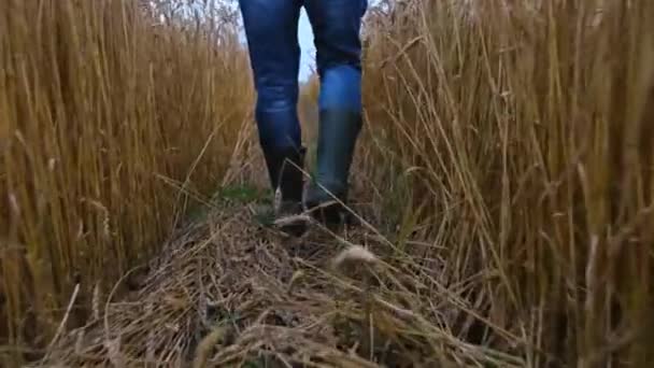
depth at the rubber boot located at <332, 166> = 3.60 m.
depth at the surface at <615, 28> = 2.33 m.
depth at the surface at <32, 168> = 2.76 m.
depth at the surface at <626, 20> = 2.32 m.
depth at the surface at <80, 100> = 2.97 m.
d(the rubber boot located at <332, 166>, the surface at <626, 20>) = 1.42 m.
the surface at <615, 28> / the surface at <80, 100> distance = 1.33 m.
